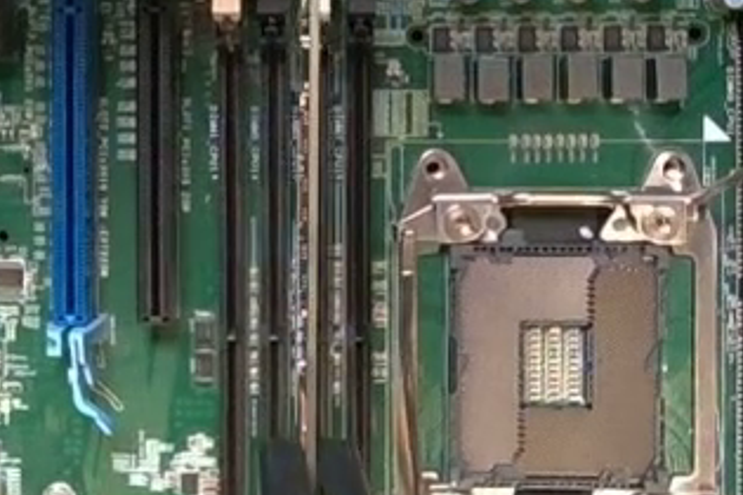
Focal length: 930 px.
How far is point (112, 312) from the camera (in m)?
0.232
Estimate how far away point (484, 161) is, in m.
0.225
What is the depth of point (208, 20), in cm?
23.0
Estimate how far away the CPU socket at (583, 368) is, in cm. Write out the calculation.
Physical size ≈ 7.8 cm
Endpoints: (392, 368), (718, 368)
Size in pixels = 718 - 392 = 326 px
Distance from the camera = focal length · physical size / size in pixels = 930 · 7.8 / 326 = 22.3 cm
